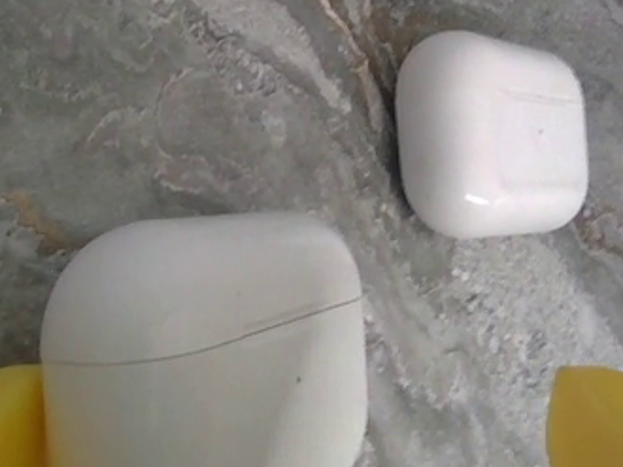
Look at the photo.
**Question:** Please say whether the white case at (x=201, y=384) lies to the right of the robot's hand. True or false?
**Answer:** False.

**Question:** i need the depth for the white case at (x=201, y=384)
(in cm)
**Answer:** 9.5

